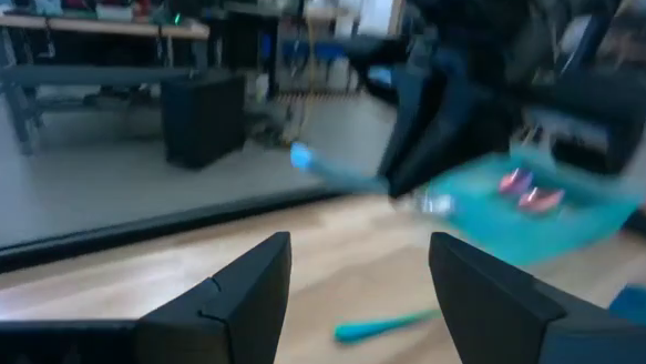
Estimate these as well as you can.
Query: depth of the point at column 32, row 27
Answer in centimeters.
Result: The point at column 32, row 27 sits about 208.3 centimeters away.
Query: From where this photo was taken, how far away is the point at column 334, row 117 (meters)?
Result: It's 3.840 meters away.
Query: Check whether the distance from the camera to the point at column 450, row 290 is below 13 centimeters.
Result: yes
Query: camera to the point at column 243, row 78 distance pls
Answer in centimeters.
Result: It's about 264.5 centimeters away.
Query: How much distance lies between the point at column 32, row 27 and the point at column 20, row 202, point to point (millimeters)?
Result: Just about 1024 millimeters.
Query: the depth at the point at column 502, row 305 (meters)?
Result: Roughly 0.069 meters from the viewpoint.
